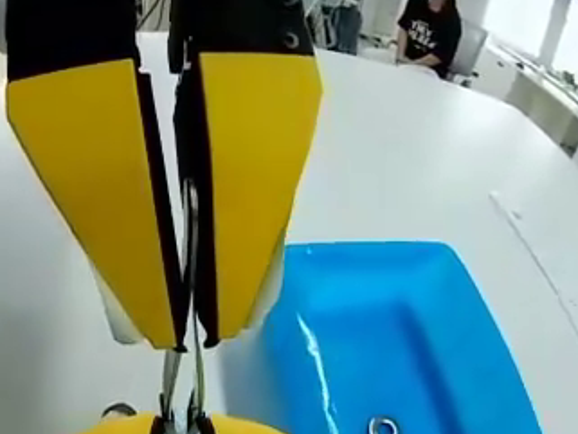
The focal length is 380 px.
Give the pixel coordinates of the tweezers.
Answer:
[195,368]

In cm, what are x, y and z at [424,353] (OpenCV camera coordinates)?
(8.9, 8.2, 21.9)

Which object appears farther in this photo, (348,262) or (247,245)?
(348,262)

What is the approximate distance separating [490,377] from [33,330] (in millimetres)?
250

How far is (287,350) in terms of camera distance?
0.561 ft

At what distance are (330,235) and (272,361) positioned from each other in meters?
0.12

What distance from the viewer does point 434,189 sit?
1.272 feet

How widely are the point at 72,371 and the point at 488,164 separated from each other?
556 millimetres

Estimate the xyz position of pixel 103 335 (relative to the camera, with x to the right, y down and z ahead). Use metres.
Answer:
(-0.094, 0.062, 0.173)

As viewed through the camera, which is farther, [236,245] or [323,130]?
[323,130]

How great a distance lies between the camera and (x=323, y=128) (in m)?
0.42

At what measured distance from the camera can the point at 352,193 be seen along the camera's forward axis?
33.5cm

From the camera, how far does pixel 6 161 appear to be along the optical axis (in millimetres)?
253

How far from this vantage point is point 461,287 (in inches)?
8.26

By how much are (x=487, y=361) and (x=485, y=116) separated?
26.74 inches

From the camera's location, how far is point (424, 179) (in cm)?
40.0

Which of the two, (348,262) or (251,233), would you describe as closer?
(251,233)

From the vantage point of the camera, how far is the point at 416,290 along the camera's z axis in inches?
9.29
